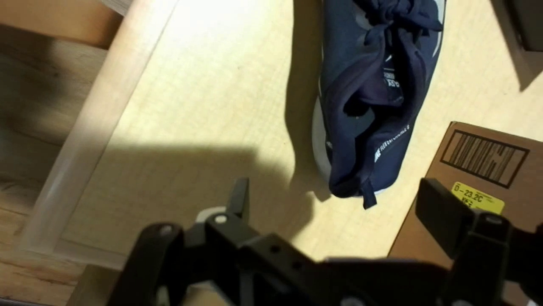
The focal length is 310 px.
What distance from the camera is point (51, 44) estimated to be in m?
0.906

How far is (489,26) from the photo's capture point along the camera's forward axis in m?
0.327

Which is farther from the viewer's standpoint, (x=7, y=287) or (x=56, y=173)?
(x=7, y=287)

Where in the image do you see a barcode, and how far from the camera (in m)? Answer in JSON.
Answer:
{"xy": [484, 157], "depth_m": 0.308}

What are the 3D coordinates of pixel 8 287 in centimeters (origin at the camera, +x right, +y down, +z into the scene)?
(-92.5, 46.1, 108.6)

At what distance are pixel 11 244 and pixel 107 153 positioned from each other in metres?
1.155

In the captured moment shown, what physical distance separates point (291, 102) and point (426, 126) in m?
0.168

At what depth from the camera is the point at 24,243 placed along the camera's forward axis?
23.5cm

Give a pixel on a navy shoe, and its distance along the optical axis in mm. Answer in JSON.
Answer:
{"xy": [373, 97], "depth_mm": 201}

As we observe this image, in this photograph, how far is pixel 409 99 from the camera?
20.5 centimetres

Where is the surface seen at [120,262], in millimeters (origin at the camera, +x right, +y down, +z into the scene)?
(-131, 92, 266)

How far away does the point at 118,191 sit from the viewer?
0.802 feet

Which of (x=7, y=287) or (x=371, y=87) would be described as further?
(x=7, y=287)

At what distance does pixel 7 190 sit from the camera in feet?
3.254

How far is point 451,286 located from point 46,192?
0.851 ft

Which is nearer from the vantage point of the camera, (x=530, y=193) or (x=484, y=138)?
(x=530, y=193)

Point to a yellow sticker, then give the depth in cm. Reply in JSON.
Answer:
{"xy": [477, 197], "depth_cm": 30.2}

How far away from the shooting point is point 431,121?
1.120ft

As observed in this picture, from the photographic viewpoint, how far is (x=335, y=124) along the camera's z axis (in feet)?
0.654

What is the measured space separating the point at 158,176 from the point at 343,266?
0.642 feet
